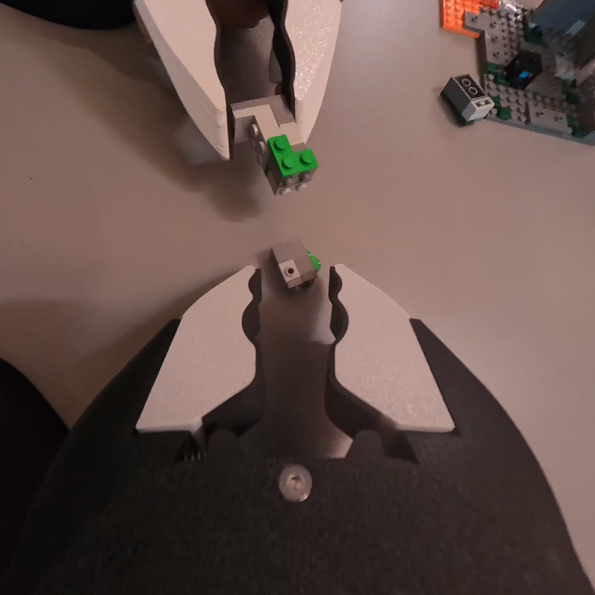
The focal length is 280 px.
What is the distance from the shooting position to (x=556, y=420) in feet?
0.536

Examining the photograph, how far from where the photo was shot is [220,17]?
144 millimetres

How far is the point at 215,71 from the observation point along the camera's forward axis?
0.102 meters

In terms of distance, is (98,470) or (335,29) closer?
(98,470)

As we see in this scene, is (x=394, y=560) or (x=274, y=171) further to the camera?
(x=274, y=171)

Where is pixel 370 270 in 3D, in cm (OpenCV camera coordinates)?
(4.3, -1.6, 16.3)

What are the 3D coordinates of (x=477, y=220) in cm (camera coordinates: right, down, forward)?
(11.9, -5.1, 18.3)

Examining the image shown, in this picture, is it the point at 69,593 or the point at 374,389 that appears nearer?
the point at 69,593

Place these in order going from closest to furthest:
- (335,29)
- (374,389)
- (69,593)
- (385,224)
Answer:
1. (69,593)
2. (374,389)
3. (335,29)
4. (385,224)

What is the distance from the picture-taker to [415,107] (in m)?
0.194

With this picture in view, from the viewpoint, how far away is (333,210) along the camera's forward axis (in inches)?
6.56

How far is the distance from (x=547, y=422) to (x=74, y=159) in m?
0.299

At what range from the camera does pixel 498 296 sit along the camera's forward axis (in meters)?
0.174

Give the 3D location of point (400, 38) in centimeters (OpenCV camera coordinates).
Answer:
(7.8, -19.7, 20.5)

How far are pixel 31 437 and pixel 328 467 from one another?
0.124 meters

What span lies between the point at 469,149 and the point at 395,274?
11.5 cm

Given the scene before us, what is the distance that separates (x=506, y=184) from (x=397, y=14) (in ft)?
0.521

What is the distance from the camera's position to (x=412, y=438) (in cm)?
6.2

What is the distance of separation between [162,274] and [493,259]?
0.199 metres

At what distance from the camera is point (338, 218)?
166 millimetres

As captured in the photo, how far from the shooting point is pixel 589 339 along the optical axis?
0.179 meters

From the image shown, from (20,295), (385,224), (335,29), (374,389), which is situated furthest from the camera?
(385,224)

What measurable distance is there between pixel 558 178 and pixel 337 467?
26.6cm
